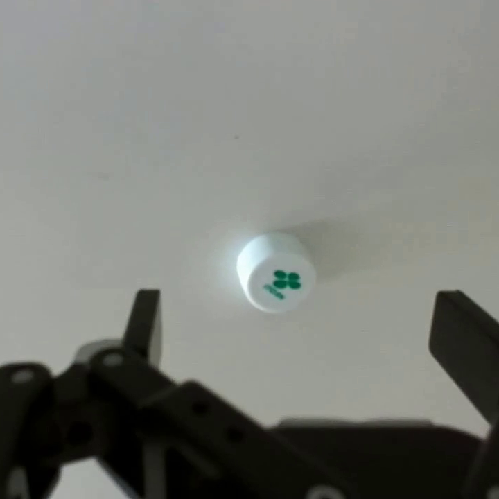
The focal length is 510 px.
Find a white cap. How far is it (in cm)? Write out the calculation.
Location: (275, 267)
Opposite edges: (261, 235), (290, 309)
Apparent size = √((290 - 261)² + (309 - 235)²) = 79 px
Real size ≈ 3.3 cm
Distance from the camera = focal length · real size / apparent size = 510 · 3.3 / 79 = 21.3 cm
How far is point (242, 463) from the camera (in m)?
0.08
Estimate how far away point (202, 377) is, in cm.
24.4
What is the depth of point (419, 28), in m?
0.17
